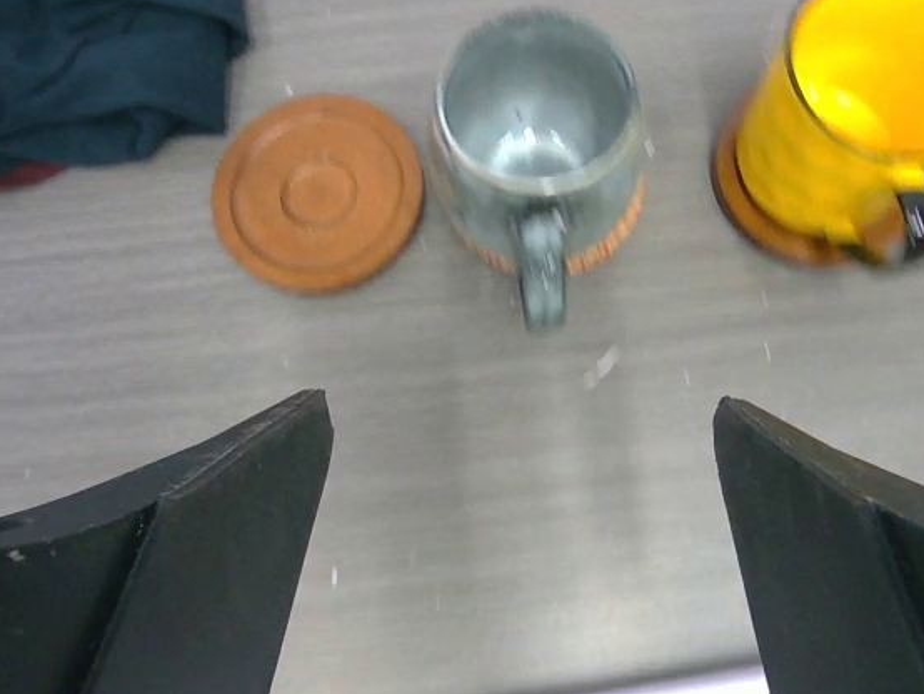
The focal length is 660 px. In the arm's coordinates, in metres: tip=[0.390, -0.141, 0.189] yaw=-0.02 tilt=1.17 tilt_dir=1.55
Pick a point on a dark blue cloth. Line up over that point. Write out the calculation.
Dark blue cloth: pixel (114, 30)
Where the gripper would land: (523, 470)
Error right in the picture: about -0.212 m
Error up in the picture: about 0.214 m
Picture right, in the arm's axes = (cos(yaw), sin(yaw)) = (cos(-0.02), sin(-0.02)) = (1.000, -0.020)
Picture up, in the arm's axes = (-sin(yaw), cos(yaw)) = (0.020, 1.000)
Move = error right * picture right + error up * picture up = -0.212 * (1.000, -0.020) + 0.214 * (0.020, 1.000) = (-0.208, 0.218) m
Goal = tip + move = (0.390, -0.141) + (-0.208, 0.218) = (0.182, 0.077) m
Distance to move = sqrt((-0.208)^2 + 0.218^2) = 0.301 m
Lined up before the move (within 0.02 m)? 0.301 >= 0.02, so no
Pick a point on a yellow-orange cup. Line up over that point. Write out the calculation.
Yellow-orange cup: pixel (881, 99)
Where the gripper would land: (523, 470)
Error right in the picture: about 0.165 m
Error up in the picture: about 0.165 m
Picture right, in the arm's axes = (cos(yaw), sin(yaw)) = (cos(-0.02), sin(-0.02)) = (1.000, -0.020)
Picture up, in the arm's axes = (-sin(yaw), cos(yaw)) = (0.020, 1.000)
Move = error right * picture right + error up * picture up = 0.165 * (1.000, -0.020) + 0.165 * (0.020, 1.000) = (0.168, 0.162) m
Goal = tip + move = (0.390, -0.141) + (0.168, 0.162) = (0.558, 0.021) m
Distance to move = sqrt(0.168^2 + 0.162^2) = 0.233 m
Lined up before the move (within 0.02 m)? 0.233 >= 0.02, so no
